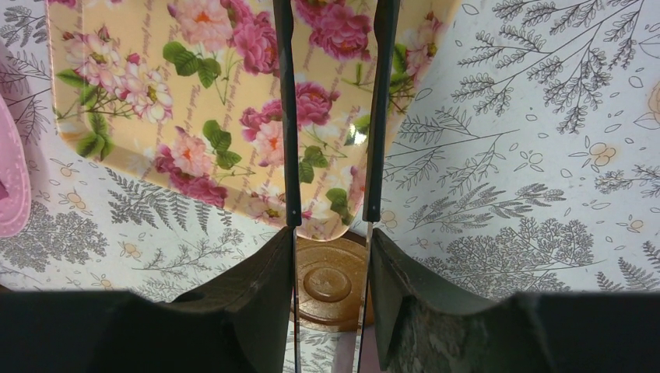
Give me the range from the camera to the spot at pixel <226, 190>. Use mm. Leave out the unit. 250
How far is the spot at pixel <564, 67> away from the spot at pixel <226, 190> (mm)? Leave out the unit. 231
Is the spot at pixel <252, 261> more than 60 mm from where the picture was taken? Answer yes or no. yes
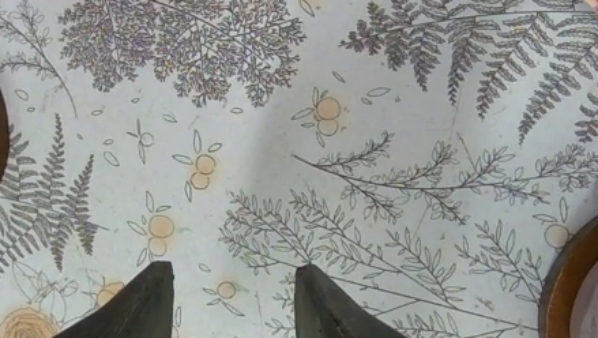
Give me the range from the camera to the spot at pixel <177, 305>. Use mm. Leave out the unit. 272
How far is the spot at pixel <574, 143> away from the spot at pixel <120, 120> (mm)? Leave out the unit. 196
Is the spot at pixel <170, 288> more than 110 mm from where the picture was taken? Answer yes or no. yes
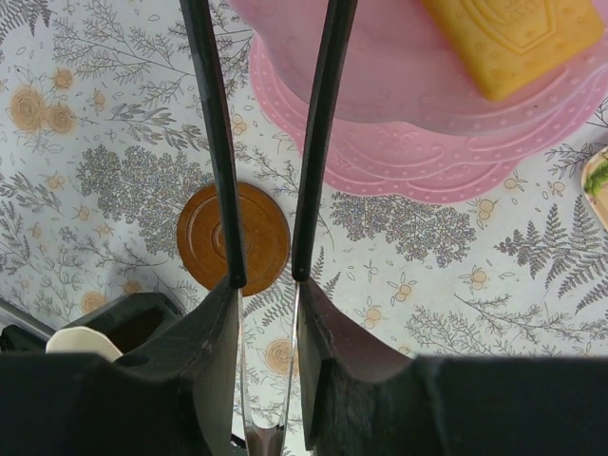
Give me the range from the camera to the spot at pixel <553, 275>. Use mm. Leave out the unit. 345
How far is the spot at pixel <564, 99> away from the spot at pixel <390, 276> (mm)? Leave out the unit. 254
Is the spot at pixel <104, 254> more than 940 mm from where the picture was taken? Answer yes or no. no
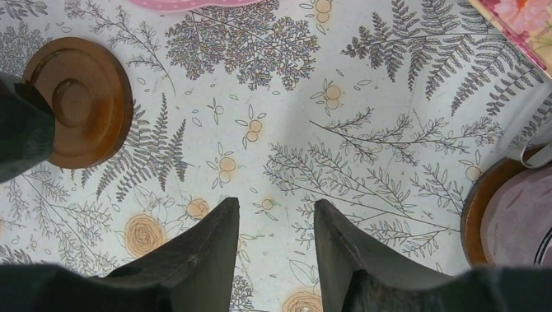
Give me the range from the camera to the spot at pixel <110, 137>. Use mm. Leave out the unit. 287
How far is the spot at pixel <491, 34> away from the spot at pixel <505, 53> (mm)? Leave out the unit. 14
Is the spot at pixel <178, 95> more than 200 mm from where the picture was taken? Answer yes or no. yes
